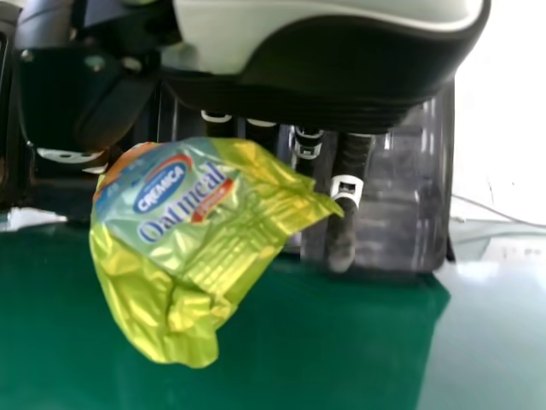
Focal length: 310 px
Comparing how far point (x=463, y=338) and point (x=418, y=264) are from the camera, the farther is point (x=418, y=264).
Point (x=441, y=200) lies at roughly 20.7 centimeters from the camera.
From the lens, point (x=523, y=140) is about 61.9 centimeters away.
Between point (x=463, y=338) and point (x=473, y=378), the distance is 3.7 centimeters.
Along the camera's viewing axis, point (x=531, y=374) is 9.3 centimeters out.
The picture puts point (x=473, y=378) at a depth of 10.0 centimeters.
The 3D distance between point (x=523, y=140) and point (x=531, y=374) comes to 73.5 centimeters.
